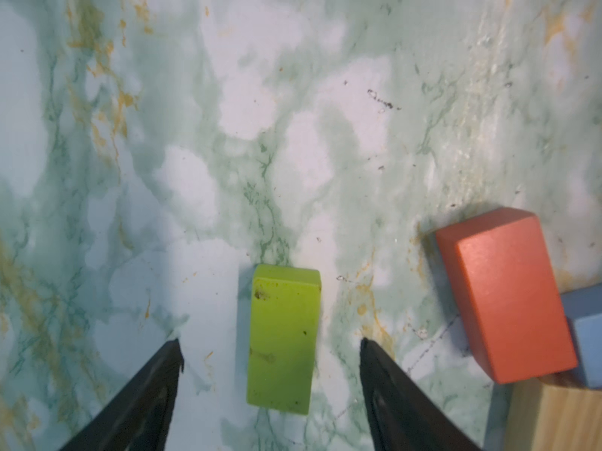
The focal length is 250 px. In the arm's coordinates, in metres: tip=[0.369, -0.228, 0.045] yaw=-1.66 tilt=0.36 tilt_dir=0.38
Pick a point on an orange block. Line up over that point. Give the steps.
Orange block: at (494, 254)
Where the gripper would land: (269, 334)
Gap right in the picture: about 0.081 m
Gap up in the picture: about 0.036 m
Picture right, in the arm's axes = (cos(yaw), sin(yaw)) = (cos(-1.66), sin(-1.66)) = (-0.089, -0.996)
Picture up, in the arm's axes = (-sin(yaw), cos(yaw)) = (0.996, -0.089)
Move = gap right * picture right + gap up * picture up = 0.081 * (-0.089, -0.996) + 0.036 * (0.996, -0.089) = (0.029, -0.084) m
Goal = tip + move = (0.369, -0.228) + (0.029, -0.084) = (0.398, -0.312) m
Length of the move = sqrt(0.029^2 + (-0.084)^2) = 0.089 m
Lined up already (within 0.02 m)? 0.089 >= 0.02, so no
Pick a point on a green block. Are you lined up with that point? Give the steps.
Green block: at (286, 288)
Where the gripper would land: (269, 334)
Gap right in the picture: about 0.007 m
Gap up in the picture: about 0.020 m
Picture right, in the arm's axes = (cos(yaw), sin(yaw)) = (cos(-1.66), sin(-1.66)) = (-0.089, -0.996)
Picture up, in the arm's axes = (-sin(yaw), cos(yaw)) = (0.996, -0.089)
Move = gap right * picture right + gap up * picture up = 0.007 * (-0.089, -0.996) + 0.020 * (0.996, -0.089) = (0.019, -0.009) m
Goal = tip + move = (0.369, -0.228) + (0.019, -0.009) = (0.388, -0.237) m
Length of the move = sqrt(0.019^2 + (-0.009)^2) = 0.021 m
Lined up (within 0.02 m)? 0.021 >= 0.02, so no
